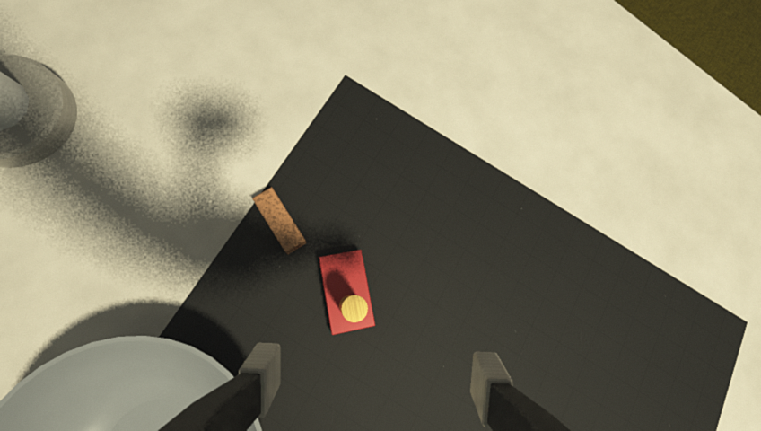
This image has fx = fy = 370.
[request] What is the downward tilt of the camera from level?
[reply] 76 deg
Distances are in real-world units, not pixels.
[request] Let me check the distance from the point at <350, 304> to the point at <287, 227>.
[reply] 0.092 m
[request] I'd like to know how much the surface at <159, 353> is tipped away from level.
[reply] 57 deg
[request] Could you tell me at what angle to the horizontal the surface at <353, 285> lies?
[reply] 0 deg
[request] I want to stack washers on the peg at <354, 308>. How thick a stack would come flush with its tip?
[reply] 0.051 m
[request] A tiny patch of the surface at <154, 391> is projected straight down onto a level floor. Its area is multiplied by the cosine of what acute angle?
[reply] 11 deg
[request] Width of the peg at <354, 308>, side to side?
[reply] 0.017 m
